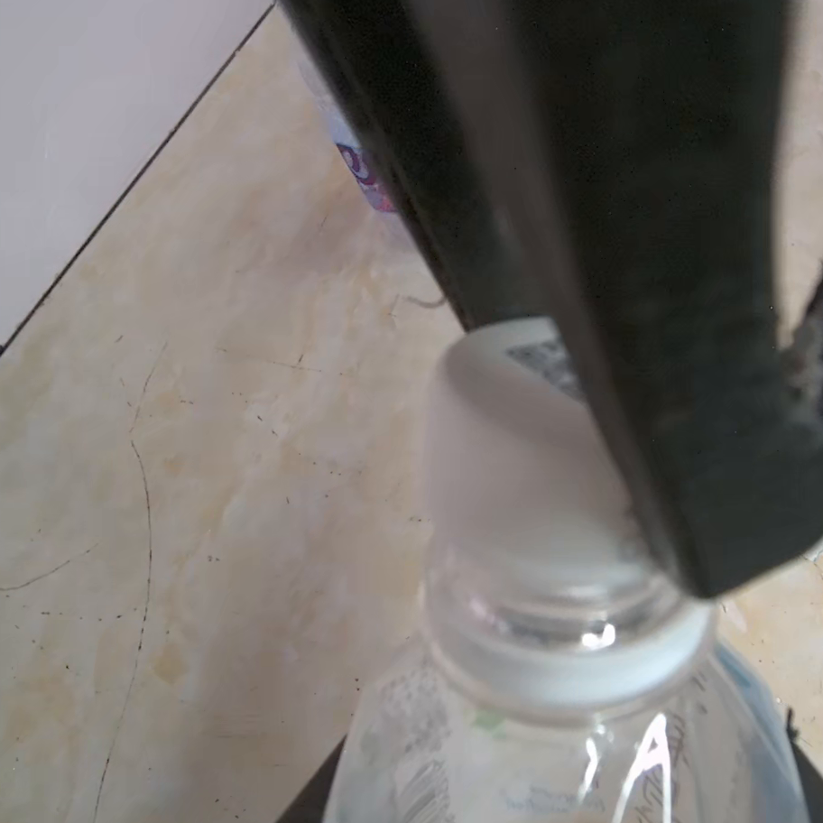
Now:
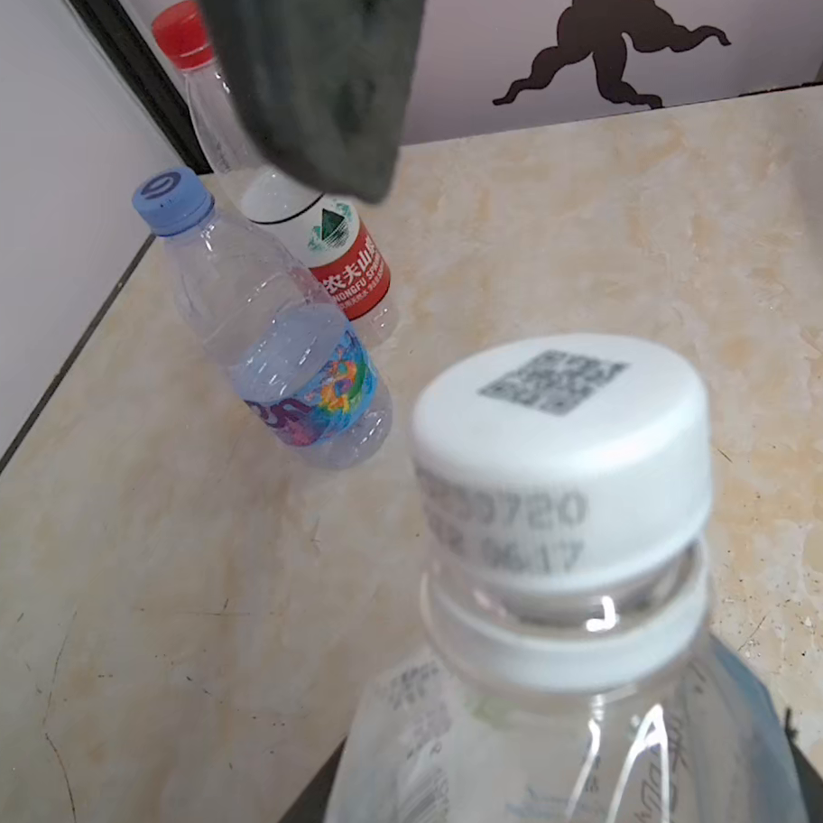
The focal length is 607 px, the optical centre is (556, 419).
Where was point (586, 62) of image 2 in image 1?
out of view
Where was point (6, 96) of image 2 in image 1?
out of view
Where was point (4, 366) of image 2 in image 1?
[124, 110]
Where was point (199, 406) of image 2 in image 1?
[298, 173]
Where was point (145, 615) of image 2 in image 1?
[226, 356]
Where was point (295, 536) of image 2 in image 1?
[373, 308]
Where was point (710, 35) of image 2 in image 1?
out of view
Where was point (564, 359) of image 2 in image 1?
moved
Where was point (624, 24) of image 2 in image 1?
out of view
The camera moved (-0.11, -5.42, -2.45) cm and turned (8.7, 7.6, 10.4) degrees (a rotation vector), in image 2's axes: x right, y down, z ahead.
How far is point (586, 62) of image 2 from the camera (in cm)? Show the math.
Same point in image 1: out of view, so can't triangulate
Estimated depth ~ 64.4 cm
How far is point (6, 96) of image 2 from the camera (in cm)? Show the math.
Same point in image 1: out of view, so can't triangulate
Estimated depth ~ 54.9 cm
